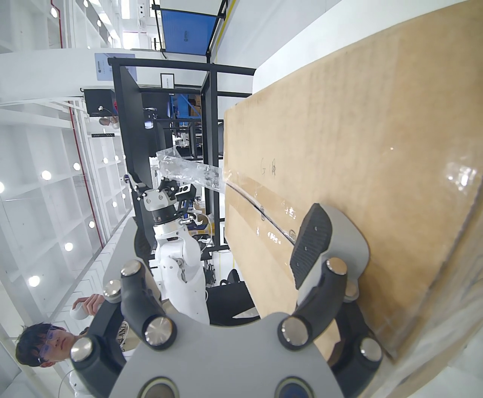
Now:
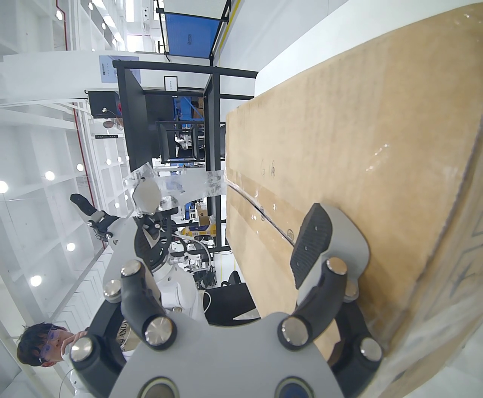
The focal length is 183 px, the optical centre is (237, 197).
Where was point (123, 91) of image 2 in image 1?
[118, 88]
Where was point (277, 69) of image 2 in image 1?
[275, 65]
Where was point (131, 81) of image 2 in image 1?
[127, 78]
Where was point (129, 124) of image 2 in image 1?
[126, 122]
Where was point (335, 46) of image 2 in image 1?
[335, 42]
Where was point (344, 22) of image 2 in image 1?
[343, 17]
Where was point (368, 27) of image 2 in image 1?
[369, 23]
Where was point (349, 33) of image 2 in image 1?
[349, 28]
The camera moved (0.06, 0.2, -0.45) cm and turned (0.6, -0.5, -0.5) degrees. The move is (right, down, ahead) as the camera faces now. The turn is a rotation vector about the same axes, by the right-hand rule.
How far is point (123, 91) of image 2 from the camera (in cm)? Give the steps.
Same point in image 1: (118, 88)
Lens distortion: too large to triangulate
Estimated depth ≈ 61.1 cm
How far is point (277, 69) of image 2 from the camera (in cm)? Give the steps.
Same point in image 1: (275, 65)
Lens distortion: too large to triangulate
Estimated depth ≈ 44.4 cm
